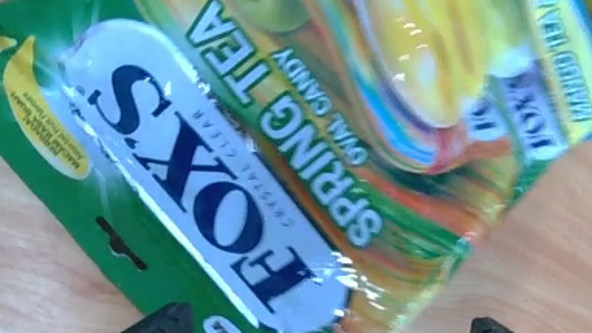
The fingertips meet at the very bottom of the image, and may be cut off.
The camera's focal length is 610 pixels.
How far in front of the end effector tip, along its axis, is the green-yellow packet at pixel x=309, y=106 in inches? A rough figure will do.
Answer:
2 inches
